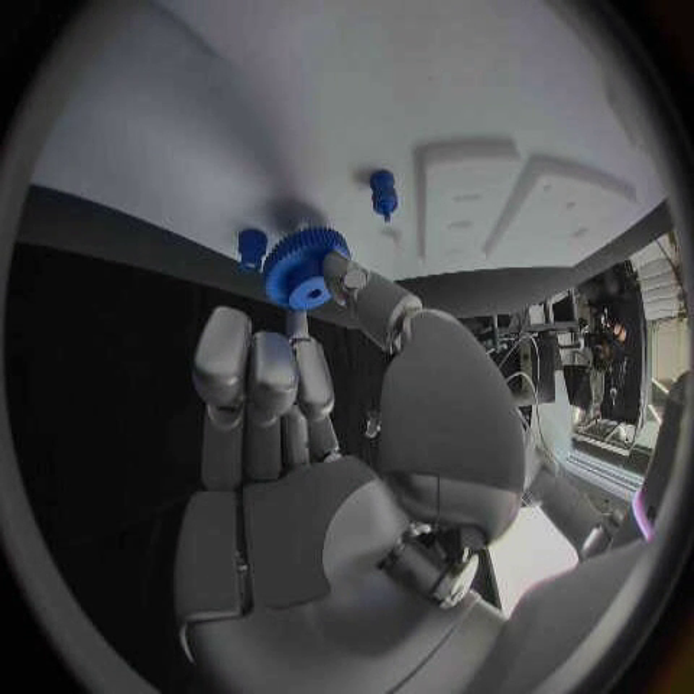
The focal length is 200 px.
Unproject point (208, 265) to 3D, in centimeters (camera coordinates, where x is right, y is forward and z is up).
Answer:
(-14.0, 17.2, 6.8)

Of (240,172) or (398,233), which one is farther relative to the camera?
(398,233)

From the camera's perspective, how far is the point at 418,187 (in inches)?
3.80

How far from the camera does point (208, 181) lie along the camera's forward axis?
7.8 centimetres

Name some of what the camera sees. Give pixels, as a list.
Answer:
- gear (301, 266)

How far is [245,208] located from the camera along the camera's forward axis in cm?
10.7

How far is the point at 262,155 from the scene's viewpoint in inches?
2.89

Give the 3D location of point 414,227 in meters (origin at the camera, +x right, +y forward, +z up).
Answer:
(0.058, 0.138, 0.074)

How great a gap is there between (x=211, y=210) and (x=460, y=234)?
0.183 m

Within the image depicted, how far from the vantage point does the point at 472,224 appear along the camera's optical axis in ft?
0.380

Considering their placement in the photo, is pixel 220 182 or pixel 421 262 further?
pixel 421 262

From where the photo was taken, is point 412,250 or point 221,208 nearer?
point 221,208

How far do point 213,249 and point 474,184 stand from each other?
19.5cm

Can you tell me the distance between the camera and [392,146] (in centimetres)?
7.3

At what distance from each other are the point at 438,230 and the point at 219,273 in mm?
229

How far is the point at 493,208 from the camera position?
3.74 inches

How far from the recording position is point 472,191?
8.5cm

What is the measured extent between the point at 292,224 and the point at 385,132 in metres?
0.086
